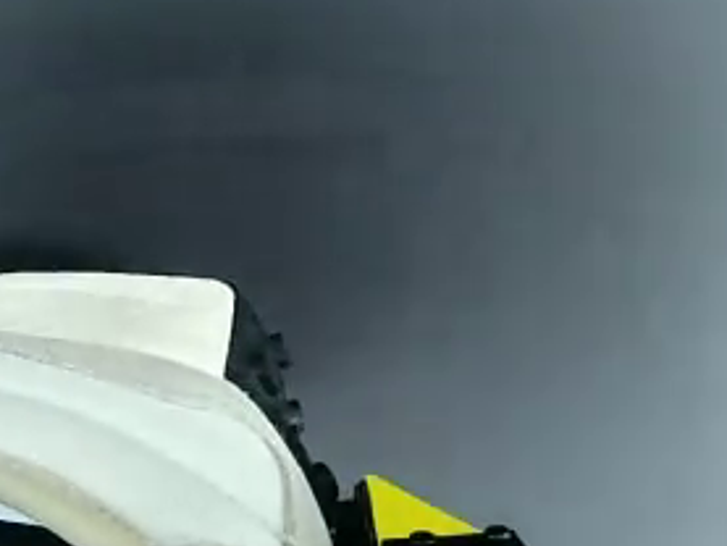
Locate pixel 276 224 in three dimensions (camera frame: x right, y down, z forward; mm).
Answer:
(-30, -17, 188)

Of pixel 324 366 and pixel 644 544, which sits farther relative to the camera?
pixel 644 544

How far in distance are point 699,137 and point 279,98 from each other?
207mm

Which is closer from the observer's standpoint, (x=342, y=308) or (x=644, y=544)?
(x=342, y=308)

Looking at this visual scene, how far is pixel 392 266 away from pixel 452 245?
0.082ft

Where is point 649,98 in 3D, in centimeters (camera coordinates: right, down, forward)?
(13.5, -8.0, 22.6)

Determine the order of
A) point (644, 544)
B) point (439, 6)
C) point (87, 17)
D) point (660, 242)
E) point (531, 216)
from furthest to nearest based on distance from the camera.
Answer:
point (644, 544) > point (660, 242) > point (531, 216) > point (439, 6) > point (87, 17)

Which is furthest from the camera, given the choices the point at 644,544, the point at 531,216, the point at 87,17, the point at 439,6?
the point at 644,544

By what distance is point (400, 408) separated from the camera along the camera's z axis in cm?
20.9

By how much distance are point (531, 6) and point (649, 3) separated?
0.246 ft

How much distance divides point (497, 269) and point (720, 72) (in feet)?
0.58

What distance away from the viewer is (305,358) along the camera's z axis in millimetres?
197

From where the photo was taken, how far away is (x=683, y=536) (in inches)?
10.85

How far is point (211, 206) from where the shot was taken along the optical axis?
0.596 ft

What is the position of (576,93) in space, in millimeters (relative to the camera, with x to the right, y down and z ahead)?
(91, -75, 214)

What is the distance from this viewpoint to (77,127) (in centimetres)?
16.5

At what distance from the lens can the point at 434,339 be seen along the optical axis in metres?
0.21

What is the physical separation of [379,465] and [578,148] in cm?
15.4

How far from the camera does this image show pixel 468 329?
21.3 centimetres

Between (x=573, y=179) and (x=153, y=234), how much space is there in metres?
0.17

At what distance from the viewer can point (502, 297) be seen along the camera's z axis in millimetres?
216

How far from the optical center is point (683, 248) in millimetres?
241
